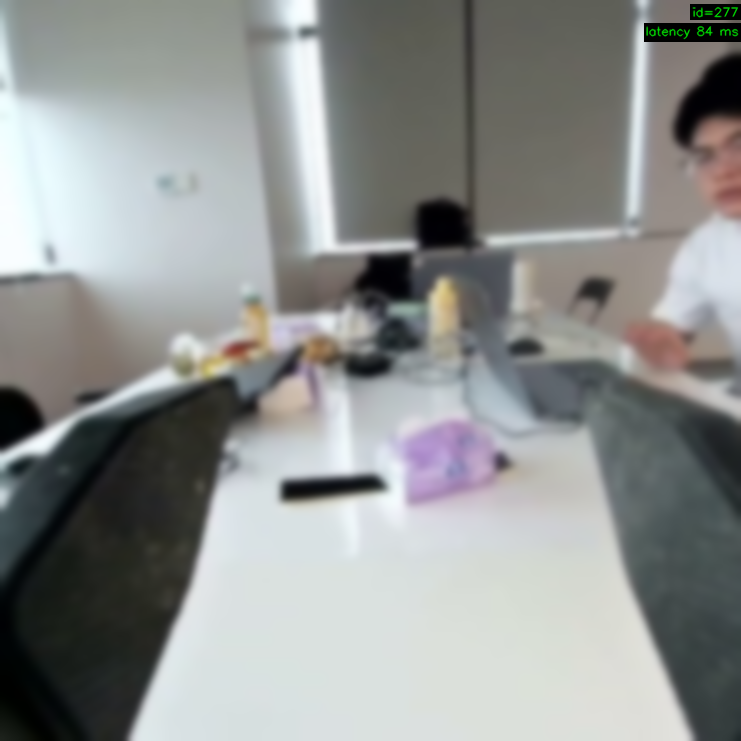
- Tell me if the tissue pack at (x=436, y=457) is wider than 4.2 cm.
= yep
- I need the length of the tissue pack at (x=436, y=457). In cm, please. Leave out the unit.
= 13.8
